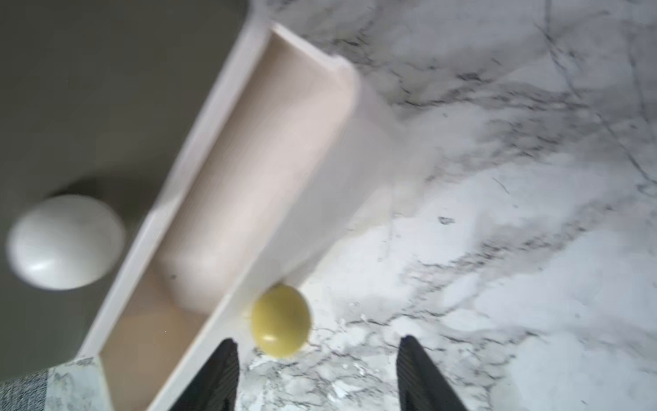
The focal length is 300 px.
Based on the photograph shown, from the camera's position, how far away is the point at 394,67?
230 mm

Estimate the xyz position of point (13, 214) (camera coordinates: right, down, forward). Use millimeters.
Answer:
(-97, 3, 85)

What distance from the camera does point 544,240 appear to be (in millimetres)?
179

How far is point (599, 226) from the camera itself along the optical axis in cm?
16.8

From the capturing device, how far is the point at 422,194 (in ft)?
0.699

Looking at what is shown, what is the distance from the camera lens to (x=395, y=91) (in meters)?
0.229

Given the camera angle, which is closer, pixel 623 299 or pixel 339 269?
pixel 623 299

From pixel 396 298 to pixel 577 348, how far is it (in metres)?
0.097

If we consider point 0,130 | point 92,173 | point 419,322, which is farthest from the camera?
point 419,322

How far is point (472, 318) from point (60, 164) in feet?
0.711

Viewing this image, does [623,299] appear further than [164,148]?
Yes

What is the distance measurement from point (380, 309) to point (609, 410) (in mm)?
123

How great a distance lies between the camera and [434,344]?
20.3 cm

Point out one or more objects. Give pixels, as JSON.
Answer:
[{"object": "open drawer", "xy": [264, 154]}]

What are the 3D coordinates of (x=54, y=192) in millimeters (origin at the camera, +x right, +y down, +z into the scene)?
(-87, -4, 88)

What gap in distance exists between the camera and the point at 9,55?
0.065m

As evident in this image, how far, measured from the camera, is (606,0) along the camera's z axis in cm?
17.2

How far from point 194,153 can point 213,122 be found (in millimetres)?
14
